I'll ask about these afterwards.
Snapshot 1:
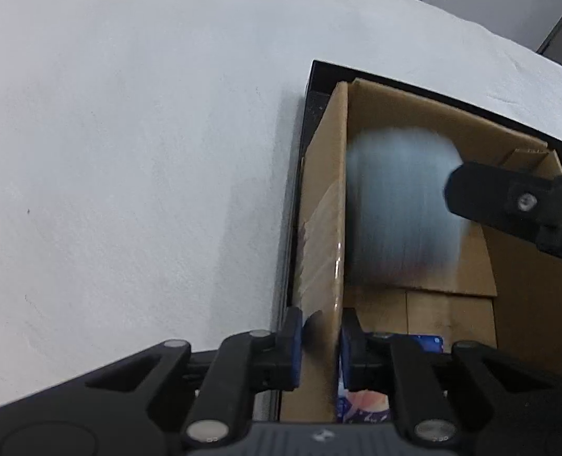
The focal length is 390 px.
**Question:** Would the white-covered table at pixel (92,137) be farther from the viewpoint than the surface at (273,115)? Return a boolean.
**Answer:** False

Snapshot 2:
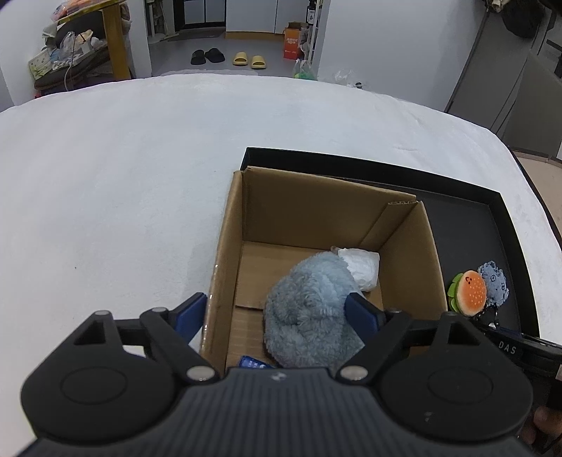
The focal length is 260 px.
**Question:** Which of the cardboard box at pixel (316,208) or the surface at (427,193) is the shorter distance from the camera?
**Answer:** The cardboard box at pixel (316,208)

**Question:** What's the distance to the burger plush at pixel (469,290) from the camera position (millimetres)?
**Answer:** 216 millimetres

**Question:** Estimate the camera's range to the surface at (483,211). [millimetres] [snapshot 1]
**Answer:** 91 millimetres

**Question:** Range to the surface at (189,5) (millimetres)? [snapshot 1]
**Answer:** 382 millimetres

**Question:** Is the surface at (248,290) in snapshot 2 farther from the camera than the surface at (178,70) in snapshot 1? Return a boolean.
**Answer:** False

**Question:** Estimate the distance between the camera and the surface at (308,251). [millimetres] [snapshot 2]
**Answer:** 250 millimetres

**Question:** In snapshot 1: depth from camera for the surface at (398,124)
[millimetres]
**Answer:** 197 millimetres

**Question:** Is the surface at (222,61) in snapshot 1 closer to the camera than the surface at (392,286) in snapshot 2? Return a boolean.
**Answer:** False

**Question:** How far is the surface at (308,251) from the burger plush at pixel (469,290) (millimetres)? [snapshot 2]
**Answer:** 180 millimetres

